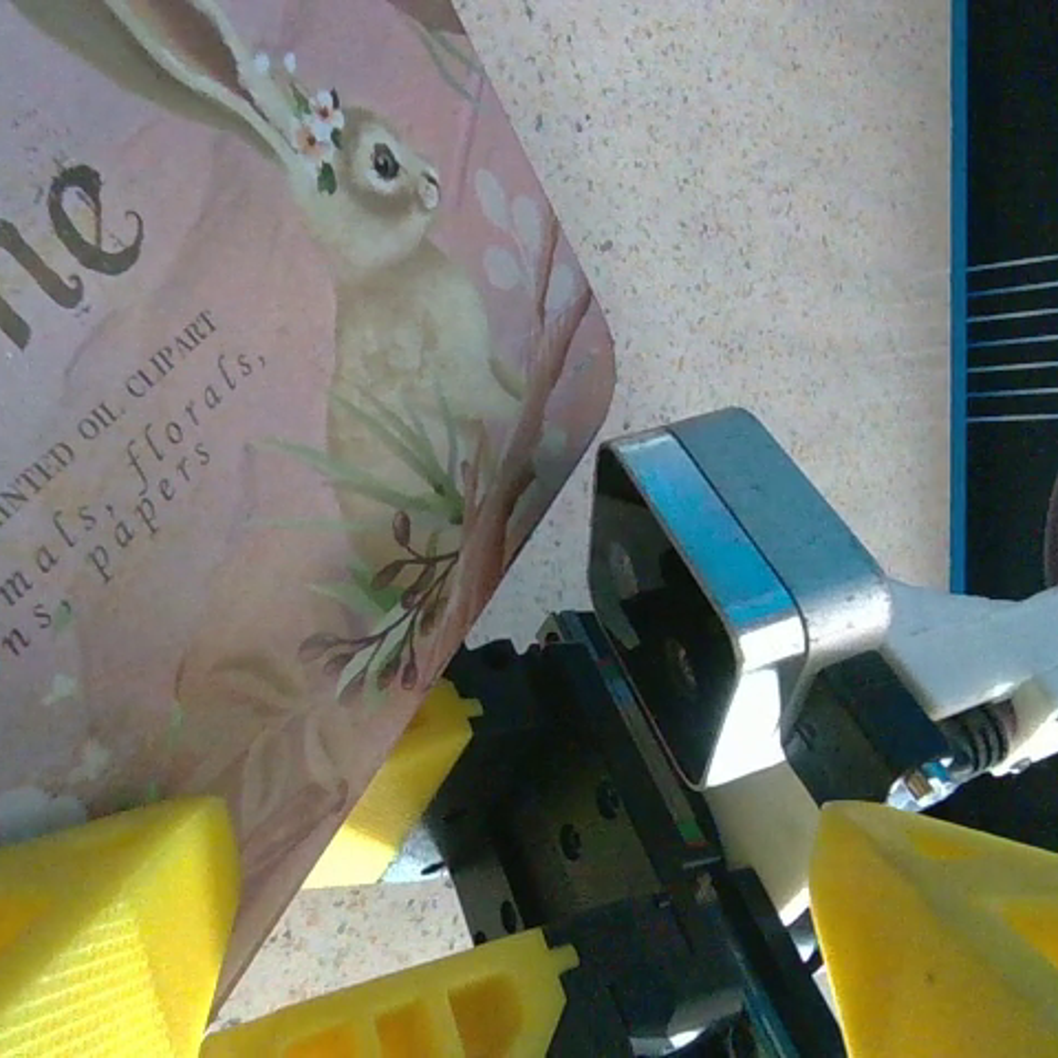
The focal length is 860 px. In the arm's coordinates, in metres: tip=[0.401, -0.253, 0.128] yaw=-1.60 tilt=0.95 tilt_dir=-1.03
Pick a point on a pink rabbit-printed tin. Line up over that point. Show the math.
Pink rabbit-printed tin: at (135, 329)
Where the gripper would land: (350, 786)
Gap right in the picture ≈ -0.029 m
Gap up in the picture ≈ 0.055 m
Picture right, in the arm's axes = (cos(yaw), sin(yaw)) = (cos(-1.60), sin(-1.60)) = (-0.029, -1.000)
Picture up, in the arm's axes = (-sin(yaw), cos(yaw)) = (1.000, -0.029)
Move = gap right · picture right + gap up · picture up = -0.029 · (-0.029, -1.000) + 0.055 · (1.000, -0.029) = (0.056, 0.027) m
Goal = tip + move = (0.401, -0.253) + (0.056, 0.027) = (0.457, -0.226) m
Distance to move = √(0.056² + 0.027²) = 0.062 m
Already lined up (within 0.02 m)? 0.062 ≥ 0.02, so no
